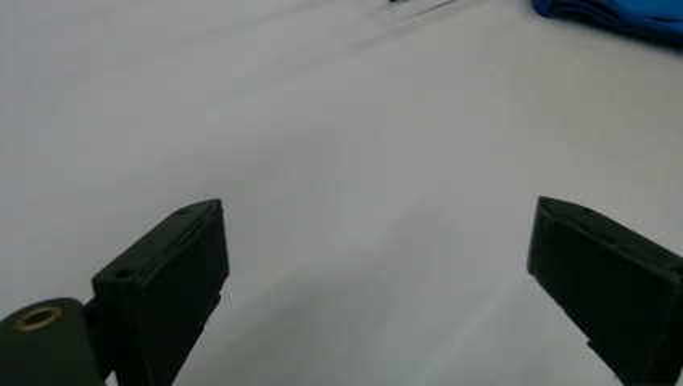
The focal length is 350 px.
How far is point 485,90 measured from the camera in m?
0.22

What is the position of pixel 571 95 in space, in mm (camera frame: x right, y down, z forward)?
(145, -62, 220)

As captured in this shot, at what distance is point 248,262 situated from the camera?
0.14 m

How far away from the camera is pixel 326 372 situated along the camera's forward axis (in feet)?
0.39

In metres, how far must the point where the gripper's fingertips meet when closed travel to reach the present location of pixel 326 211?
0.05

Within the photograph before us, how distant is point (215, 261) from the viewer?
0.282 ft

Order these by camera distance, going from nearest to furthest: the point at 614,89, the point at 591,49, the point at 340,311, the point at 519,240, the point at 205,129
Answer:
the point at 340,311, the point at 519,240, the point at 205,129, the point at 614,89, the point at 591,49

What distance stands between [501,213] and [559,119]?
0.09 metres

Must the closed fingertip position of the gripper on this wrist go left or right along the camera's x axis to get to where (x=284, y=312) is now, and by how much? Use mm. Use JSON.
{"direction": "left", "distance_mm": 31}

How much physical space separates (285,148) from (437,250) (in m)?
0.09

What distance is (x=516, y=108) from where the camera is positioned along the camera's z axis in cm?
20.8

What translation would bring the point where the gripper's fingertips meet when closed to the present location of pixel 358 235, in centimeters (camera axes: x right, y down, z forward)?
(-0.3, 1.1, 3.6)

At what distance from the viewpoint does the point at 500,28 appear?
10.31 inches

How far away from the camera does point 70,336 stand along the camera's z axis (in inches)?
2.04

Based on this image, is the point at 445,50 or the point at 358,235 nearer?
the point at 358,235

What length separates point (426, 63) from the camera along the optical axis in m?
0.23

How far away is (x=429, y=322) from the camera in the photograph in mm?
131

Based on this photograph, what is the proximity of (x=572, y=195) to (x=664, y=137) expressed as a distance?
3.45 inches

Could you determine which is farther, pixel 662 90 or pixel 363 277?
pixel 662 90

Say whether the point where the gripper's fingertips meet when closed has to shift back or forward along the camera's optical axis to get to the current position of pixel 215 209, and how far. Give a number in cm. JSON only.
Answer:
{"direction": "back", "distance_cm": 2.7}

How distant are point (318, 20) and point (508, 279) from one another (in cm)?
20.8

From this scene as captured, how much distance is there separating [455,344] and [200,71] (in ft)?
0.64

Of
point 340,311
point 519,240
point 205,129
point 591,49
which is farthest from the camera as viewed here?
point 591,49

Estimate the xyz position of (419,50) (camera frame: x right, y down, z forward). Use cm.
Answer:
(5.2, -9.7, 23.6)

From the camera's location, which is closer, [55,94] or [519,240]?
[519,240]

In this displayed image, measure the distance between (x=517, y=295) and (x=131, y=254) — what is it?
13.6 cm

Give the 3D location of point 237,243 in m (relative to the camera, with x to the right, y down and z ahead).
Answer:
(-0.043, 0.021, 0.143)
